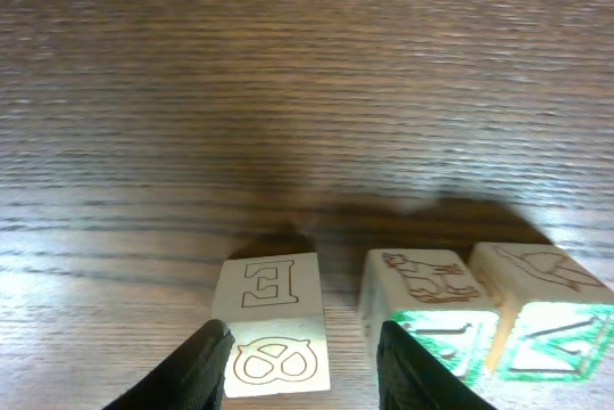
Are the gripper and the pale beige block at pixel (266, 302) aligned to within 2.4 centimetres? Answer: Yes.
